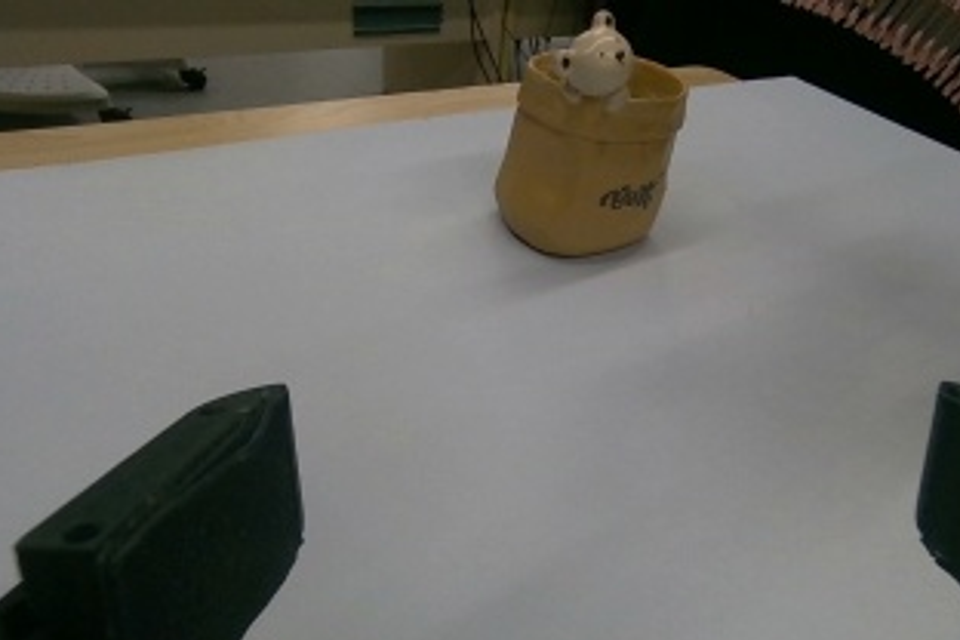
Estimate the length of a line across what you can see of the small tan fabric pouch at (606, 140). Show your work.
True span ≈ 7.4 cm
Endpoints: (515, 117), (670, 157)
Span in pixels = √((670 − 515)² + (157 − 117)²) = 160 px
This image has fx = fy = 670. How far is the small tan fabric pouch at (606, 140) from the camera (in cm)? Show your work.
Depth = focal length × true span / span in pixels = 670 × 7.4 / 160 = 31.0 cm
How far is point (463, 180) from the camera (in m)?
0.377
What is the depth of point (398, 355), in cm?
25.7
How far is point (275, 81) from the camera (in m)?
1.995
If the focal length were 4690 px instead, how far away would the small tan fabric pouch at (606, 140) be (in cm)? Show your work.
Depth = focal length × true span / span in pixels = 4690 × 7.4 / 160 = 216.9 cm
